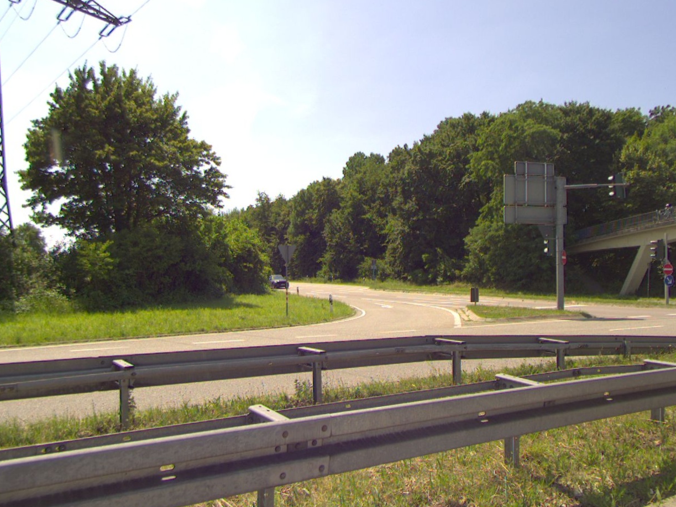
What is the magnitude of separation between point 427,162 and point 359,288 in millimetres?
22412

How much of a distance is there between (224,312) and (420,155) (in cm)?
5135

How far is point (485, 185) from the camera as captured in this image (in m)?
66.2

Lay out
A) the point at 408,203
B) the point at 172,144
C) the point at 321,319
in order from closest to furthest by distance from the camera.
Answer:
the point at 321,319, the point at 172,144, the point at 408,203

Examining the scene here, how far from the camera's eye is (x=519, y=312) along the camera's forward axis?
21.8m

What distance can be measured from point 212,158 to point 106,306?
11837 mm

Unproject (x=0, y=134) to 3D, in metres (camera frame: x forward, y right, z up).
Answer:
(26.83, -17.35, 5.89)

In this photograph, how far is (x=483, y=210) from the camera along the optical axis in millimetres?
58413

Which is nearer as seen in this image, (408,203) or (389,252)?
(408,203)

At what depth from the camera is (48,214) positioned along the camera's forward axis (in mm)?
28927

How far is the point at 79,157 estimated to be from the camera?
79.5ft

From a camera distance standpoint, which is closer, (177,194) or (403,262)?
(177,194)

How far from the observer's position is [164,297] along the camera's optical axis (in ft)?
76.7

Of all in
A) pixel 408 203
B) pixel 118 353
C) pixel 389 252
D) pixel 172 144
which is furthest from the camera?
pixel 389 252

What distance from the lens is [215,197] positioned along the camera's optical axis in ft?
91.6

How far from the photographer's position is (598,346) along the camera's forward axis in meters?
9.07

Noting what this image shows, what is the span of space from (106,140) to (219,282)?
9.82 meters

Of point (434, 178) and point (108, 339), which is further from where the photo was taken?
point (434, 178)

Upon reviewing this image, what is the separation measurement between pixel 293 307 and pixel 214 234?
38.9 feet

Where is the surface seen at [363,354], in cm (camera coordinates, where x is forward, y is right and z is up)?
(655, 29, -116)

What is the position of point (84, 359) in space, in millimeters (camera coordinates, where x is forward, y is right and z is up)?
(9753, -4718, -1882)

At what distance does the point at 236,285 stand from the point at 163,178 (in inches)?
383

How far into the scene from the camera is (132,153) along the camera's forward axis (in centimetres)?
2412
